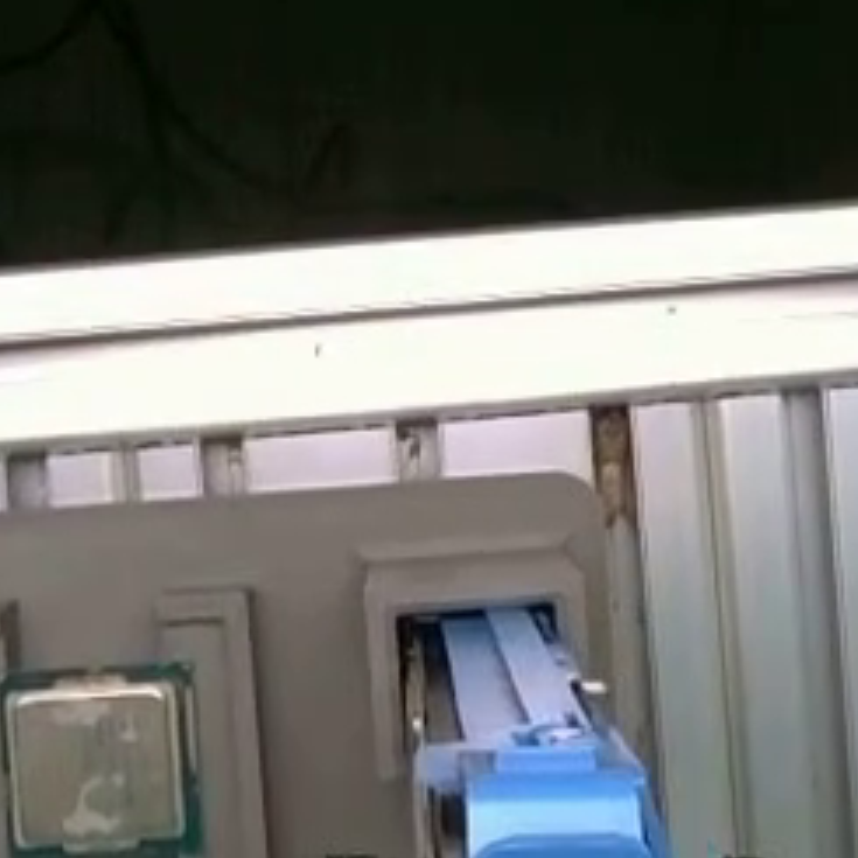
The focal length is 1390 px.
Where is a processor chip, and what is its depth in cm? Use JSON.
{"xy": [99, 737], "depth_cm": 26.2}
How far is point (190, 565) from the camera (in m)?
0.274
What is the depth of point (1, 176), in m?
1.104
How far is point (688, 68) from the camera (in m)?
1.120
